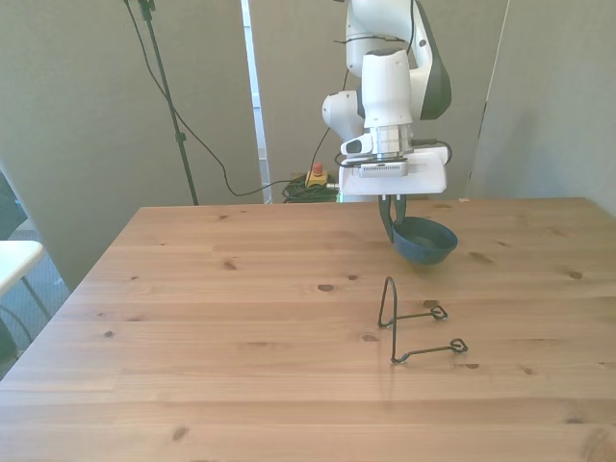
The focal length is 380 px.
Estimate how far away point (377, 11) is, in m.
0.761
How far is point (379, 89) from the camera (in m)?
0.633
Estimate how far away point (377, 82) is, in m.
0.632
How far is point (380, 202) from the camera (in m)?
0.724
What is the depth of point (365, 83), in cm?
65.0
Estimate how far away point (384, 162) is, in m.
0.678
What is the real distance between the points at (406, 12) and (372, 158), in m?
0.309
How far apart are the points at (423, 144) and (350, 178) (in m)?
0.146
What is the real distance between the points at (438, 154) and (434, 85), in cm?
14.3
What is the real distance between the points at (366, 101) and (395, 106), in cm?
5.2
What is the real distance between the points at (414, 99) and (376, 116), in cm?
10.8
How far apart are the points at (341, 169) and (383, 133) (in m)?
0.111
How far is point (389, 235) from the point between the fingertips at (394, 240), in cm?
1.9
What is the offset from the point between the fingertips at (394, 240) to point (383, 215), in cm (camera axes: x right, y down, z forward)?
-2.5, -4.9, -1.8
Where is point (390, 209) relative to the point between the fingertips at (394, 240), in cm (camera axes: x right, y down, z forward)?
-1.4, -5.9, -2.7
